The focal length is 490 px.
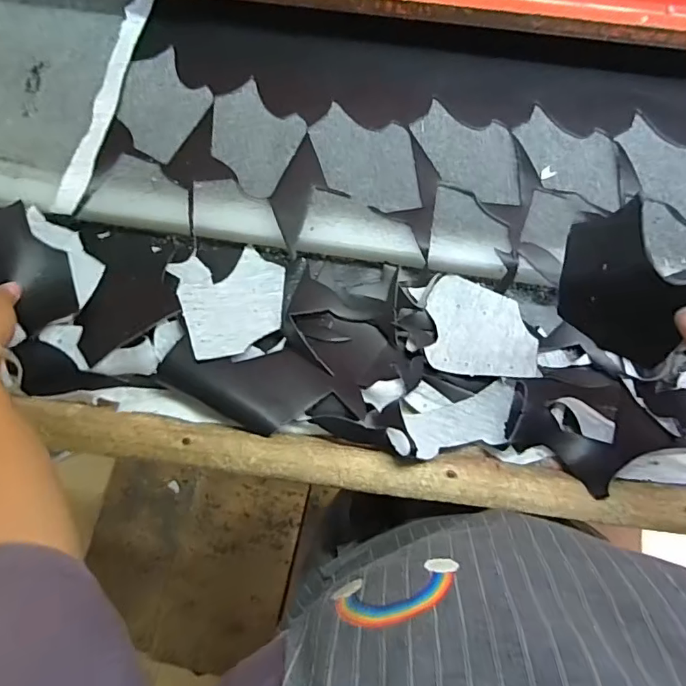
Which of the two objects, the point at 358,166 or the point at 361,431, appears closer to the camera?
the point at 361,431

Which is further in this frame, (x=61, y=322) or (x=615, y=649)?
(x=61, y=322)

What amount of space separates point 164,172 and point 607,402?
0.512 meters

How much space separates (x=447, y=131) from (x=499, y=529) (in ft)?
1.376

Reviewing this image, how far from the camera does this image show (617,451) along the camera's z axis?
0.450 meters

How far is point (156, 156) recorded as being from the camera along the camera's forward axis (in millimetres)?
525

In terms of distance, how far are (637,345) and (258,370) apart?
0.323 metres

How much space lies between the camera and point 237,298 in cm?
51.2

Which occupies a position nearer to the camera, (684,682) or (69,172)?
(684,682)

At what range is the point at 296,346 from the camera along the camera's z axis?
1.568ft

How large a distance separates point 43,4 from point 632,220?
69.7 cm

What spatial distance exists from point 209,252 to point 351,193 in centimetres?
16.8

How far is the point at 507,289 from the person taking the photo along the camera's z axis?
51.3cm

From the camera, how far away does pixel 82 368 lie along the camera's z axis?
0.465 metres

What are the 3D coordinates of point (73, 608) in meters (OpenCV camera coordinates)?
(-0.151, 0.147, 0.298)

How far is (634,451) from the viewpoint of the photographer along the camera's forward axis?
447mm

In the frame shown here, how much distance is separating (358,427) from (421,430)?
6.1cm

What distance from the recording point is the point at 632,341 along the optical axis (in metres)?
0.368

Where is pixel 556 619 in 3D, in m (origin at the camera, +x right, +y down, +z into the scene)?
(0.092, 0.116, 0.218)

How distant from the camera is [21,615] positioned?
10.80 inches

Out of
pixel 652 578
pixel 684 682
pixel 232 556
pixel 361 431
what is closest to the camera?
pixel 684 682

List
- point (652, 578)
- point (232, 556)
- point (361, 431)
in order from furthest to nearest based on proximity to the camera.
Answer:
point (232, 556)
point (361, 431)
point (652, 578)

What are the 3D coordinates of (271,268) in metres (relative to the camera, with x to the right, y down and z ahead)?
(-0.076, -0.084, 0.530)
